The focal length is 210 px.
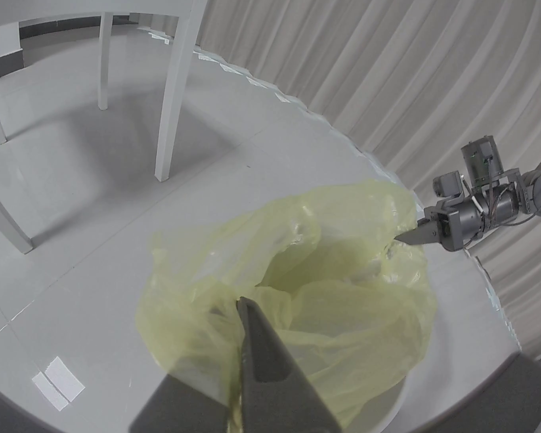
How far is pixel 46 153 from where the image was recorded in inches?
11.86

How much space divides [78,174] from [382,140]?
4.860 ft

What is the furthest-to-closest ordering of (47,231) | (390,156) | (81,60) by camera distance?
(390,156) → (81,60) → (47,231)

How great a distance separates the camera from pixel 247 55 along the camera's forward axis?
113.2cm

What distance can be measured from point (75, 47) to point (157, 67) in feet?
1.955

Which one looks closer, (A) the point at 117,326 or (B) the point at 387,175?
(A) the point at 117,326

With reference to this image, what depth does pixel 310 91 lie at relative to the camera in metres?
1.149

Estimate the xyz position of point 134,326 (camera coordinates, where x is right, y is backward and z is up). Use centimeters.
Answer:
(-21.1, -26.7, -18.8)

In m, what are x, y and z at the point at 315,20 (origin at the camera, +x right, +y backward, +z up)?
(0.315, -0.866, 1.088)

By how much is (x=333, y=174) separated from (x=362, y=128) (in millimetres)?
546

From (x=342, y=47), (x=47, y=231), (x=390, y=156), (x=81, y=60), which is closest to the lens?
(x=47, y=231)

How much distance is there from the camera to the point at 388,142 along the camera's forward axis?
3.816 feet

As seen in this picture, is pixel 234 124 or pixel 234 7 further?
pixel 234 7

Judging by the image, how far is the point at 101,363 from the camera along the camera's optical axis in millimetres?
210

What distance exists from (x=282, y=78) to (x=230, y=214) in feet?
3.673

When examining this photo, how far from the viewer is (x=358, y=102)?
106.8 cm

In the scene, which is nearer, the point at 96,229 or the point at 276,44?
the point at 96,229

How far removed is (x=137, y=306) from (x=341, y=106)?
52.54 inches

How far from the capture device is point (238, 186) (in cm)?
55.6

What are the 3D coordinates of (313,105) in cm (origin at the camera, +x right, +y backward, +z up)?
(28.5, -116.3, 67.1)

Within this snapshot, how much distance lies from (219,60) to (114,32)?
0.930m

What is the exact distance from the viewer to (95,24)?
2.825ft

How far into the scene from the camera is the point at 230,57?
1124 mm
